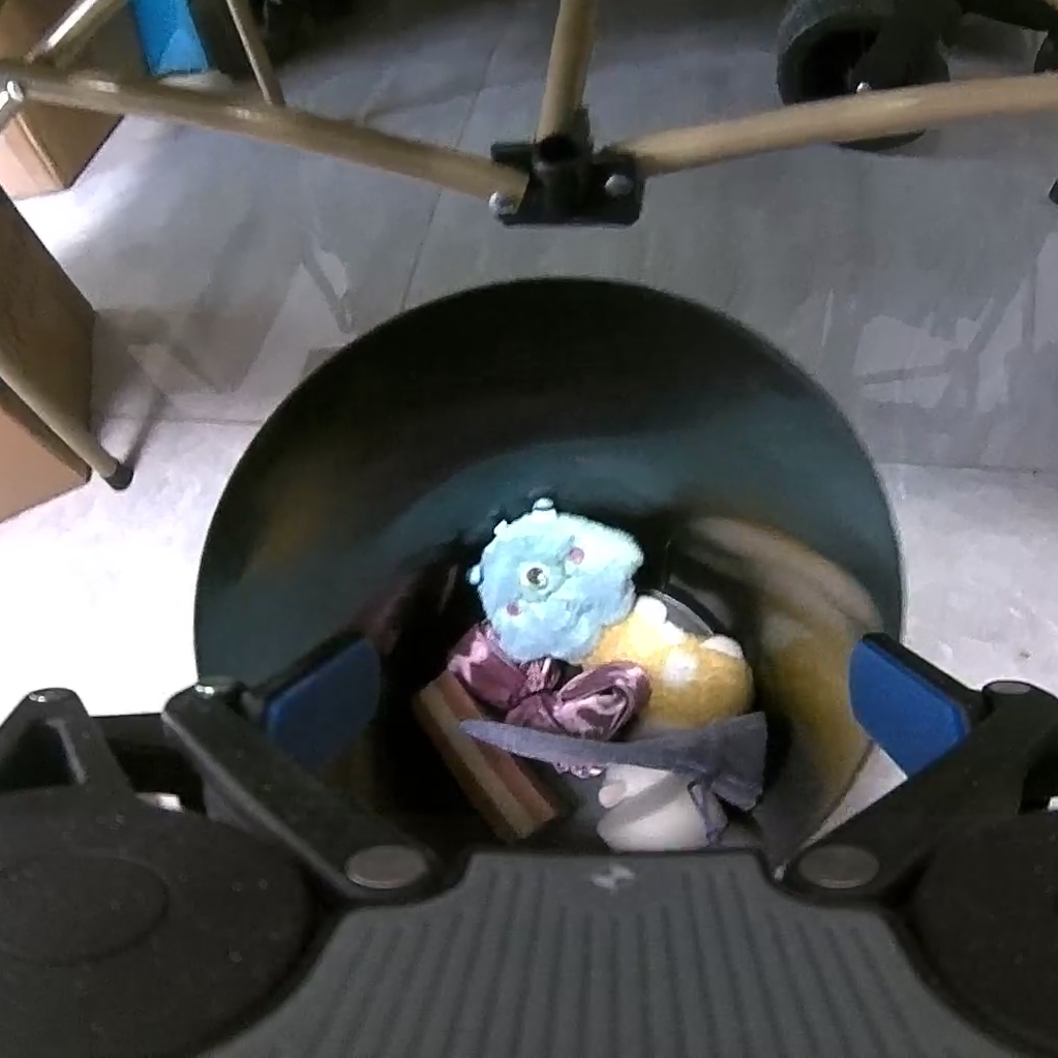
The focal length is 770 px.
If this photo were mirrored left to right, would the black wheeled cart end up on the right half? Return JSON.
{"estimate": "no"}
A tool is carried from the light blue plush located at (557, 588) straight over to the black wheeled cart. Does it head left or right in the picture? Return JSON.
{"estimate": "right"}
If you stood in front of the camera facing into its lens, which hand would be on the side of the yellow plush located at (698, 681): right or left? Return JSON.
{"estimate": "left"}
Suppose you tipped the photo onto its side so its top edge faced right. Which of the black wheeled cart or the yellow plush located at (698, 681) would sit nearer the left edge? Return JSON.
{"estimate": "the yellow plush"}
